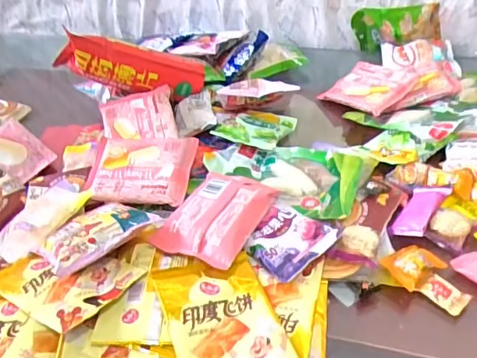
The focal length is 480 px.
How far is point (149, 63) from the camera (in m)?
0.703
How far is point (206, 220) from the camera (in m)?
0.529
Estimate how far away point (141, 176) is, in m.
0.614
